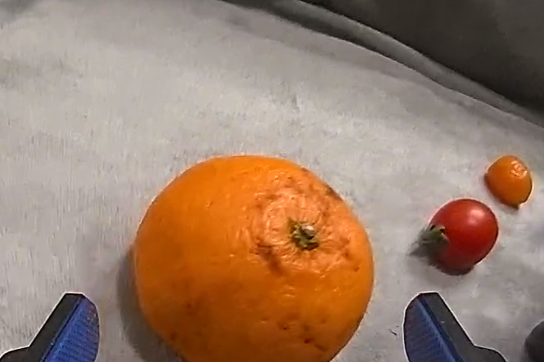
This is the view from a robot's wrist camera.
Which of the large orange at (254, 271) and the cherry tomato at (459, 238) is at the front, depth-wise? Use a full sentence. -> In the depth comparison of the large orange at (254, 271) and the cherry tomato at (459, 238), the closer one is the large orange.
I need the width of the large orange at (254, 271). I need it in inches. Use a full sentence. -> Side to side, the width of the large orange at (254, 271) is about 2.7 inches.
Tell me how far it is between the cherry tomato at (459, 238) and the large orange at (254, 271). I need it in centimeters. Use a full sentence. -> The Euclidean distance from the cherry tomato at (459, 238) to the large orange at (254, 271) measures 11.7 centimeters.
